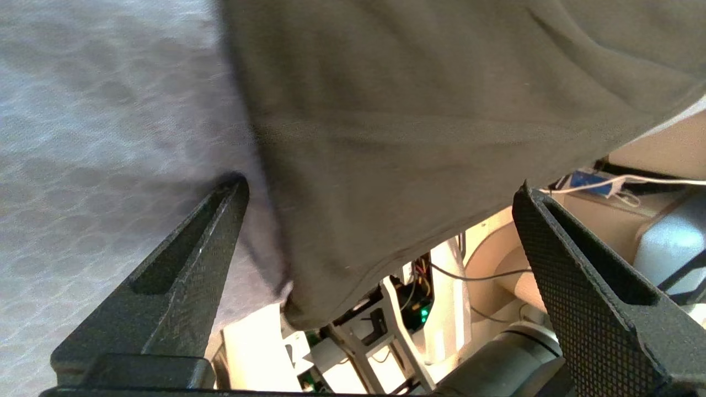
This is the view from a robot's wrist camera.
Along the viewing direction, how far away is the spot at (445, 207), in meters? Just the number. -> 0.167
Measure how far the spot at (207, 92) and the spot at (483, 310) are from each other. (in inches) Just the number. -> 50.7
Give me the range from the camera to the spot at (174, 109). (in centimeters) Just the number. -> 8.7
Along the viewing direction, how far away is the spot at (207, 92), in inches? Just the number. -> 3.6
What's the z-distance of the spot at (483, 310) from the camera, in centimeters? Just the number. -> 122.0
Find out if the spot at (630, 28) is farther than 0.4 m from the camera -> no
